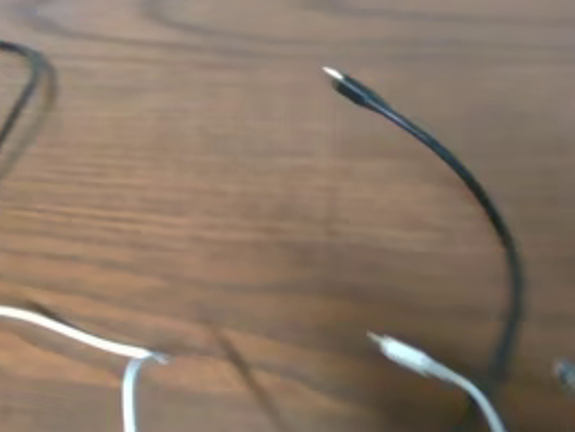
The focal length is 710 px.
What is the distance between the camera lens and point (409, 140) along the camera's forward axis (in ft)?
1.18

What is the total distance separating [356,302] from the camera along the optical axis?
31.2cm

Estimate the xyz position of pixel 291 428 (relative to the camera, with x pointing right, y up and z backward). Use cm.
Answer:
(0.1, -8.5, -28.4)

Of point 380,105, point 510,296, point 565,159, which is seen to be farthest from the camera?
point 380,105

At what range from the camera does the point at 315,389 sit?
0.29 m

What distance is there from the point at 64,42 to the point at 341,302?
9.88 inches

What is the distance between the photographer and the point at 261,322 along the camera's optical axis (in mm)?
312

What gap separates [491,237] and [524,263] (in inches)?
0.70

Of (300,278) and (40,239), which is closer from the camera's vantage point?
(300,278)

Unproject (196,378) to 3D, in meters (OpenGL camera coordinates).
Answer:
(-0.040, -0.070, -0.299)

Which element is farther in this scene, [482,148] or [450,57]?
[450,57]

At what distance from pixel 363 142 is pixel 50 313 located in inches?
6.90

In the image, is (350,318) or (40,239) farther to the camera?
(40,239)

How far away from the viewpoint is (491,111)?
1.193 feet

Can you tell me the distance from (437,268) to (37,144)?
226 mm

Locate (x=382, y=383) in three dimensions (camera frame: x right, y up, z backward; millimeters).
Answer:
(38, -68, -291)

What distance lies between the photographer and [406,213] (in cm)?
33.6

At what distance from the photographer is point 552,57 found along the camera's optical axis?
37.9cm

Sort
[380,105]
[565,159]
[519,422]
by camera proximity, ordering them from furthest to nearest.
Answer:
[380,105]
[565,159]
[519,422]

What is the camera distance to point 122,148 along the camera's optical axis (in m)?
0.38

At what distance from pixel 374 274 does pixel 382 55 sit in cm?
13.7

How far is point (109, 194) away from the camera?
1.182 feet

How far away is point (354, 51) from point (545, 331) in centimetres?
18.3
